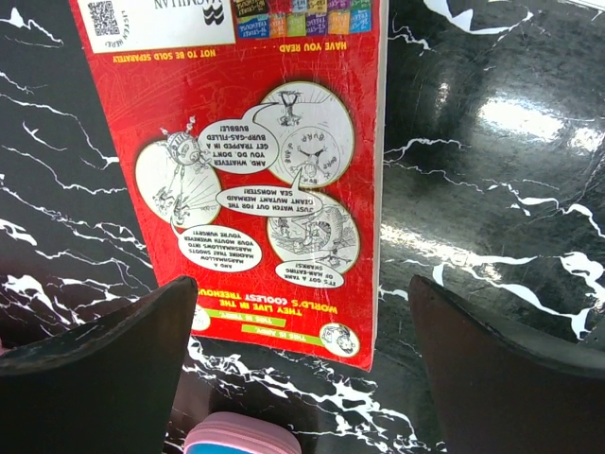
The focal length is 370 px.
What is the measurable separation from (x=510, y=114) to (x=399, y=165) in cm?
4.9

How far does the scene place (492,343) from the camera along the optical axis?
8.3 cm

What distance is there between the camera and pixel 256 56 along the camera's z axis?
142 mm

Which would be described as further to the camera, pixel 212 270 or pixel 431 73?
pixel 212 270

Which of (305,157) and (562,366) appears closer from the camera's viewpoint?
(562,366)

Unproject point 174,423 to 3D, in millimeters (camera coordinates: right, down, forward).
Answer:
(-116, 169, 323)

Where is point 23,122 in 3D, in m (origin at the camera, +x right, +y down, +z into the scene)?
(-0.158, -0.061, 0.204)

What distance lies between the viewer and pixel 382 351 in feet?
0.750

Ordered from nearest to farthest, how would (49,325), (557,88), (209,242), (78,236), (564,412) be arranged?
1. (564,412)
2. (557,88)
3. (209,242)
4. (78,236)
5. (49,325)

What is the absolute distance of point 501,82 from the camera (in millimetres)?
145

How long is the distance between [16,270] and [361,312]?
0.836 feet

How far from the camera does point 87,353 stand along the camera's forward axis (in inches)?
2.86

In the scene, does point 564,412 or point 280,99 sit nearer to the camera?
point 564,412

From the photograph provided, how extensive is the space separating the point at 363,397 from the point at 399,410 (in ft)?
0.085

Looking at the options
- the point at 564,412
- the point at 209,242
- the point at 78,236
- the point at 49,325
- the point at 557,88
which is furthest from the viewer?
the point at 49,325

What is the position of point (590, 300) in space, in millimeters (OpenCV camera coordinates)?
(141, 34, 182)

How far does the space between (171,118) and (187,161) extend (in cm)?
2.0

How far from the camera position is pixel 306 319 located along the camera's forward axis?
0.665ft

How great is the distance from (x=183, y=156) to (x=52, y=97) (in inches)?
3.42

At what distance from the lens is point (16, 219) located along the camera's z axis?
0.243m

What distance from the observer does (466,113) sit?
15.3cm

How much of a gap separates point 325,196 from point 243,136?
44mm

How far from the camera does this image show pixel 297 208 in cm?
17.0
